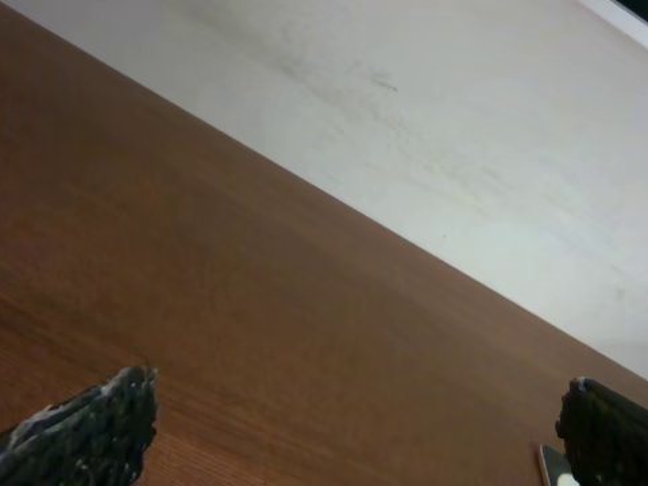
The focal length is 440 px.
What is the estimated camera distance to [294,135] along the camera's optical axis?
621mm

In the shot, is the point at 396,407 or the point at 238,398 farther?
the point at 396,407

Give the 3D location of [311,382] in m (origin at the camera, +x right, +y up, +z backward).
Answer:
(-0.009, -0.108, -0.340)

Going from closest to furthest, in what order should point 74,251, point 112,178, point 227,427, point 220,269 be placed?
point 227,427, point 74,251, point 220,269, point 112,178

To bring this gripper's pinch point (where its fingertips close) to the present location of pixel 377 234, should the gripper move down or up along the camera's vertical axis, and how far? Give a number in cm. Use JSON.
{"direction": "up", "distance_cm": 4.6}

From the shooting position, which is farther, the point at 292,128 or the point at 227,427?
the point at 292,128

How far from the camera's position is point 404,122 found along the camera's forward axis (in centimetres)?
58.0

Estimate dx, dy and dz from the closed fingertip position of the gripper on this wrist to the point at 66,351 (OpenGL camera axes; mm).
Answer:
(-161, -31, -181)

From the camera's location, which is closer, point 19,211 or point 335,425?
point 335,425

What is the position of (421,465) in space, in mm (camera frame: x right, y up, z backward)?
(74, -167, -322)

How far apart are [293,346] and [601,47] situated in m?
0.494

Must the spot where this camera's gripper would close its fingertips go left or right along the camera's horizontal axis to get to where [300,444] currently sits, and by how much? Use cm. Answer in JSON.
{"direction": "left", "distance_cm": 2.4}

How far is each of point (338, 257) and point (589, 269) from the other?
0.381m

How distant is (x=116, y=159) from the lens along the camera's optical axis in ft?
1.520

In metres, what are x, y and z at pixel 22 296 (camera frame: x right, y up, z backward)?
(-0.188, -0.034, -0.293)

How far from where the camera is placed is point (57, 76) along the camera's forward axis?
1.782ft

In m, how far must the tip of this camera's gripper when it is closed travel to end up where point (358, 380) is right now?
0.283

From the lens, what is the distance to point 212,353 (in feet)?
1.058

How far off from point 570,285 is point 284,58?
0.520m

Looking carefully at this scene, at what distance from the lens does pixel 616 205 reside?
1.833 feet

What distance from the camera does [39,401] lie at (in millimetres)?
246

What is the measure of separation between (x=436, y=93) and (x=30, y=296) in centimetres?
47.9

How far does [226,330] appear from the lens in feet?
1.136

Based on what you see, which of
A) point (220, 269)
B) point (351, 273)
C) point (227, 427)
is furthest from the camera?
point (351, 273)

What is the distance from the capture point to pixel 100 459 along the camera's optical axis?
0.081 meters

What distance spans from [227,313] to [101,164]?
0.211 meters

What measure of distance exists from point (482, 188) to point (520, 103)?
0.393 ft
